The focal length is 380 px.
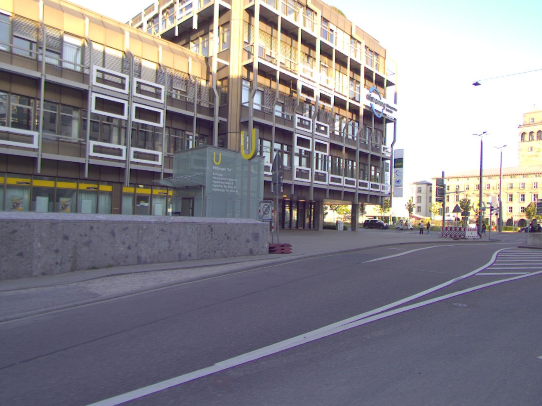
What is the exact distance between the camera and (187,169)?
56.0ft

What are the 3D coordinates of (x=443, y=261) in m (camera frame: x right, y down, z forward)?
(5.24, 1.73, 12.28)

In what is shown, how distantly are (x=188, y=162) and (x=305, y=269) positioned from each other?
956cm

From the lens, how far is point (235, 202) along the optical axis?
17.3m

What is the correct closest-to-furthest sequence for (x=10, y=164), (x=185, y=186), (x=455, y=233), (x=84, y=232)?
(x=84, y=232) → (x=185, y=186) → (x=10, y=164) → (x=455, y=233)

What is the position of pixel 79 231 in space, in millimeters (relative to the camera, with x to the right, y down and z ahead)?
(-4404, 619, 8393)

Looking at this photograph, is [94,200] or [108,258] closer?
[108,258]

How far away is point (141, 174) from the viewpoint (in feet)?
80.8

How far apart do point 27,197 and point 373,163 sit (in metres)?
34.8

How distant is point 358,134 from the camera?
41442 millimetres

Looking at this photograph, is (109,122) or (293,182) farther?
(293,182)

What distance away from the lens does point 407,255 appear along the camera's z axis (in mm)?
14124

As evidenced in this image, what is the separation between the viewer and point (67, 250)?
823 cm

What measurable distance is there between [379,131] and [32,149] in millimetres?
36442

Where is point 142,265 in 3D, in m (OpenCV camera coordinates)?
(-3.17, 1.47, 9.15)

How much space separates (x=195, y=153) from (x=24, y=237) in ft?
31.5

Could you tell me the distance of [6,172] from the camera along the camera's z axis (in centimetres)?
1901

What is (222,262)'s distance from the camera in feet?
33.9

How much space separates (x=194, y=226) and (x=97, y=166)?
14586 mm

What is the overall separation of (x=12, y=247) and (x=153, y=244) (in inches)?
128

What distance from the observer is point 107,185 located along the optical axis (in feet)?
75.4

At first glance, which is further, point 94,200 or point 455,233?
point 455,233

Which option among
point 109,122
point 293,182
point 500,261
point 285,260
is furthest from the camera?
point 293,182
